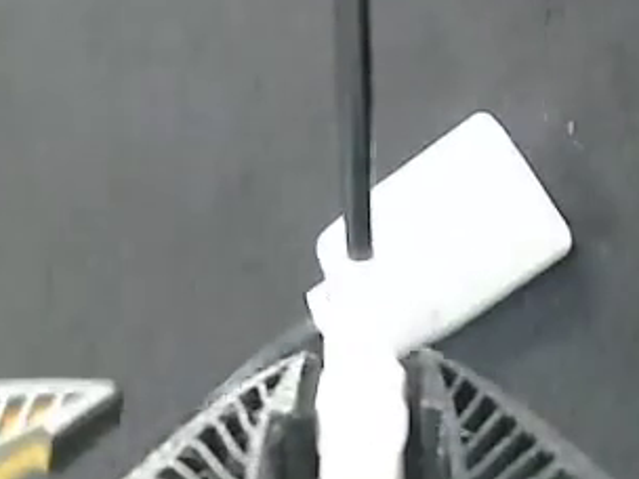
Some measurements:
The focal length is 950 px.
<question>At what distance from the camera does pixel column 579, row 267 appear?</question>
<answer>Pixel column 579, row 267 sits about 204 millimeters away.</answer>
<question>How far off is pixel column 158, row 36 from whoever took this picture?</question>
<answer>Approximately 304 millimeters.</answer>
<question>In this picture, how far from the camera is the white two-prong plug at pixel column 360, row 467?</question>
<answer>Estimated at 117 millimeters.</answer>
